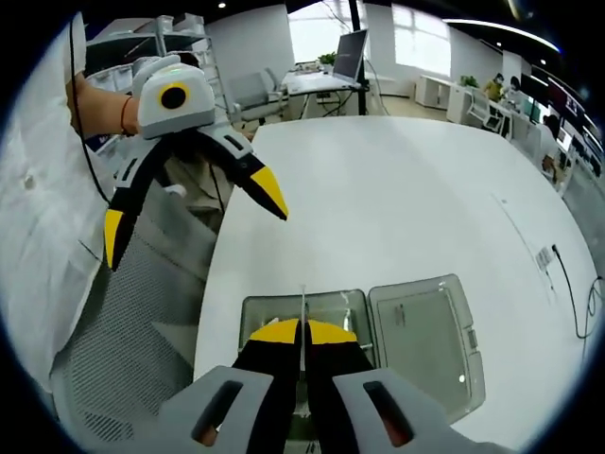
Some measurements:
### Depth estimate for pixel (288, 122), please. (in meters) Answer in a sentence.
That's 0.625 metres.

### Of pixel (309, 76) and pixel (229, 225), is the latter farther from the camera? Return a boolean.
False

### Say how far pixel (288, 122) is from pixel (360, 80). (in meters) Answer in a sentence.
I'd say 0.342 metres.

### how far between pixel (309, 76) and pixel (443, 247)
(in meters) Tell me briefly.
Estimated: 2.566 metres.

